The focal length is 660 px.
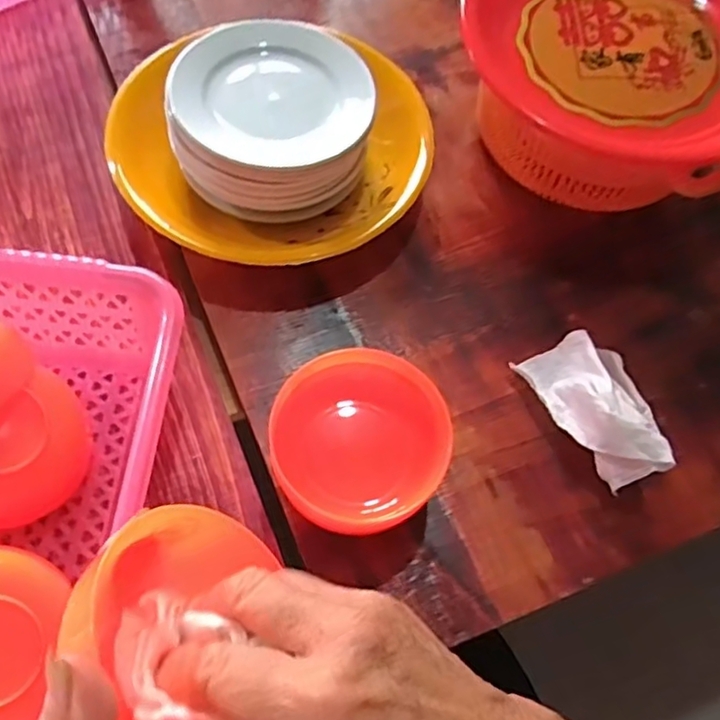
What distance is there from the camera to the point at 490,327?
0.499 metres

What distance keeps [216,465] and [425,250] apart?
23.0cm

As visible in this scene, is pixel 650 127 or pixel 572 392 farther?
pixel 650 127

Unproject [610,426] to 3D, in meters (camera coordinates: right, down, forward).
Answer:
(0.156, 0.042, 0.420)

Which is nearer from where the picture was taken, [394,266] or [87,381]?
[87,381]

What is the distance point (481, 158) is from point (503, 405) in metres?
0.225

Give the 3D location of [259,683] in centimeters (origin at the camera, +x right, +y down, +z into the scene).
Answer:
(-3.0, 9.7, 19.1)

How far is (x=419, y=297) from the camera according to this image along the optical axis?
0.505m

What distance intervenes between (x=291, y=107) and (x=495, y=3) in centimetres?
17.7

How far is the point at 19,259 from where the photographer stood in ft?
1.328

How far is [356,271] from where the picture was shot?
504 mm

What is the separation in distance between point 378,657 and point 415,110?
0.455 metres

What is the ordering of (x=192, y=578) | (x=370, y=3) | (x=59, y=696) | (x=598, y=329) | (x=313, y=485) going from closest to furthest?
(x=59, y=696), (x=192, y=578), (x=313, y=485), (x=598, y=329), (x=370, y=3)

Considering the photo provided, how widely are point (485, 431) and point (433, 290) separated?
11.8 centimetres

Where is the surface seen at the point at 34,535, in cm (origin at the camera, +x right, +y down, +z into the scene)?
(-20.5, 11.1, 40.0)

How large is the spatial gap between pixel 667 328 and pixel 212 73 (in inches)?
14.92

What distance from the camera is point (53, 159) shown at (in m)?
0.537

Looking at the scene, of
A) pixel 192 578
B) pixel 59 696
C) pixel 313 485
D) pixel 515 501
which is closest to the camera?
pixel 59 696

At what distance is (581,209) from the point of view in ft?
1.764

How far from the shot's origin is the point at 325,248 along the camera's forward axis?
480 millimetres

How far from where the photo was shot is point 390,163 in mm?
540

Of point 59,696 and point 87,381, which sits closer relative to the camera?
point 59,696

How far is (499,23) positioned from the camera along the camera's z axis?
53.4 centimetres
